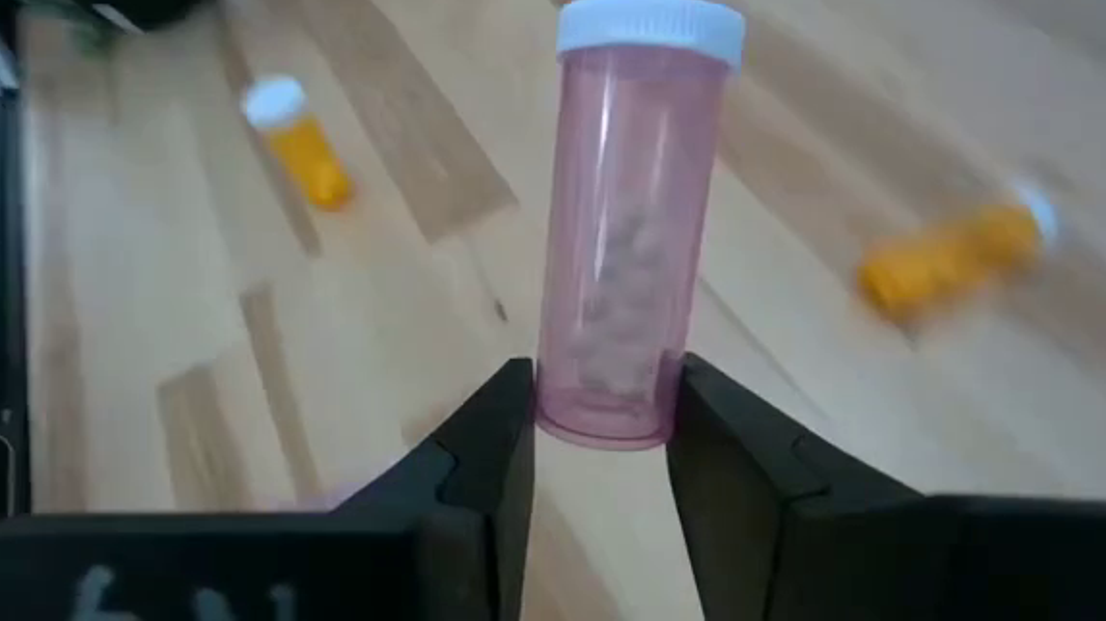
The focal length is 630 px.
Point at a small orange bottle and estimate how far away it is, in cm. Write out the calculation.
Location: (282, 120)
Opposite edges: (262, 79), (329, 209)
Size in the image = sqrt((329 - 262)**2 + (209 - 79)**2) = 146 px
True size ~ 6.6 cm
Depth = focal length * true size / size in the image = 630 * 6.6 / 146 = 28.5 cm
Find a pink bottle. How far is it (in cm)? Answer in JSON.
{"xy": [651, 45], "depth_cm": 8.3}
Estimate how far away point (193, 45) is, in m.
0.413
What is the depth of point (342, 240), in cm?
29.6
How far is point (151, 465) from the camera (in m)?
0.245
